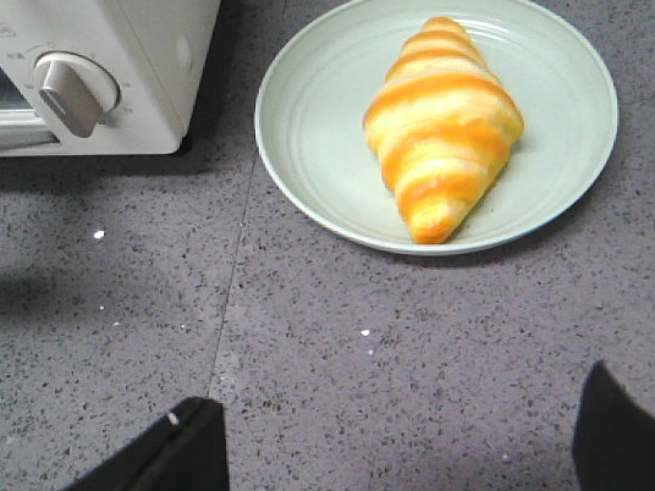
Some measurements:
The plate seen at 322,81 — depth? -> 37.2 centimetres
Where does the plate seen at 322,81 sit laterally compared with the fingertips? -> left 4.4 centimetres
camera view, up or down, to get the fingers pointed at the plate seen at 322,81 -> up
